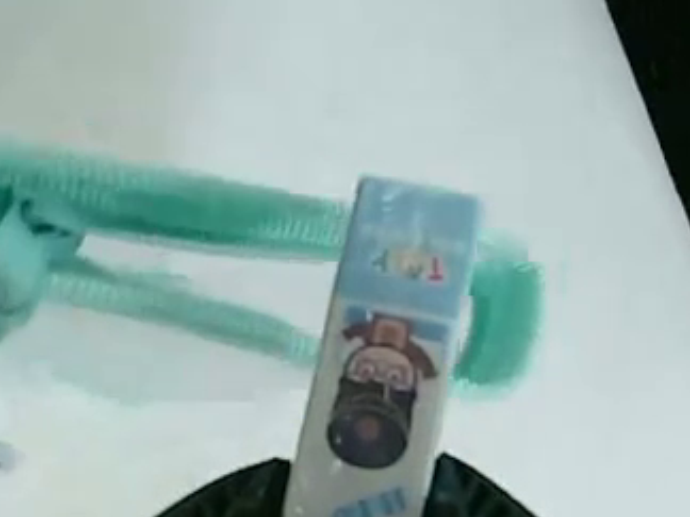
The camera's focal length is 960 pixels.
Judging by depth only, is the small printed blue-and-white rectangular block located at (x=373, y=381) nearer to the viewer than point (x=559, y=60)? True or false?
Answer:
True
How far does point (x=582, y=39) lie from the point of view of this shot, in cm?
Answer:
47.5 centimetres
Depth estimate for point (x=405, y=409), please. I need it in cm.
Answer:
10.9 centimetres
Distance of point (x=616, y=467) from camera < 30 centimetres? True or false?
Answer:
False
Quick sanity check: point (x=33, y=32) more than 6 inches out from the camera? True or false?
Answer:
True
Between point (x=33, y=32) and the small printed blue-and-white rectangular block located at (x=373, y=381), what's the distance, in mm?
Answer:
278 millimetres
